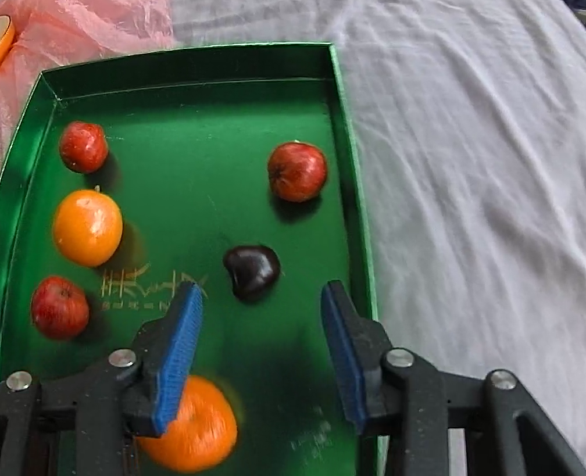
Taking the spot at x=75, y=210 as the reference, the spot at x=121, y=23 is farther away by 0.08m.
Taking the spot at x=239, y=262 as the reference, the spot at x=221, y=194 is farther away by 0.03m.
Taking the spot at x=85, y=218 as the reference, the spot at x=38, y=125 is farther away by 0.04m.
